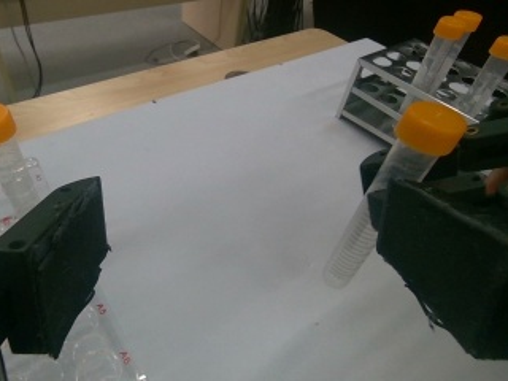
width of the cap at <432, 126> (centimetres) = 2.1
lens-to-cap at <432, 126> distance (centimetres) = 12.2
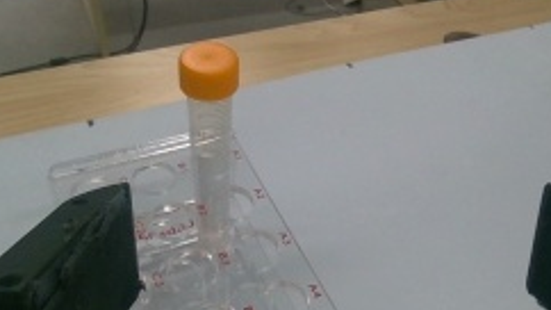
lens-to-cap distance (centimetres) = 16.9
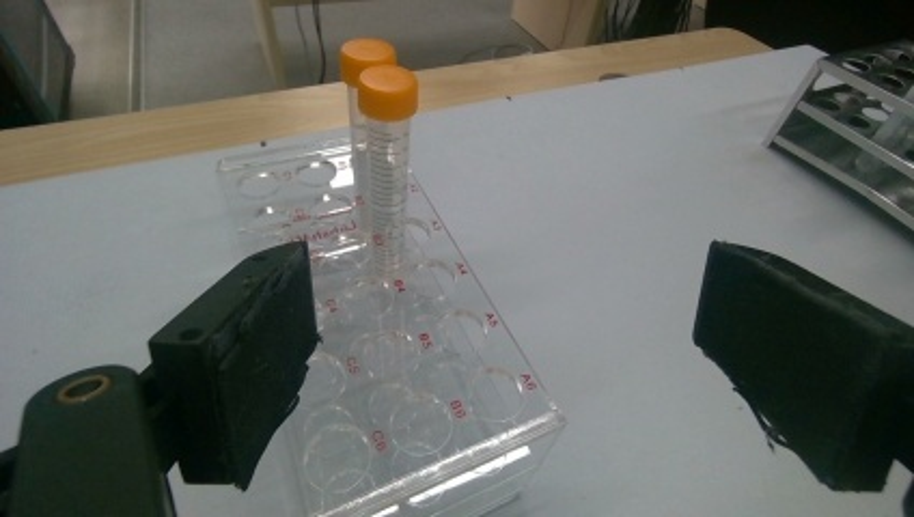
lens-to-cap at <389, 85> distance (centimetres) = 15.8
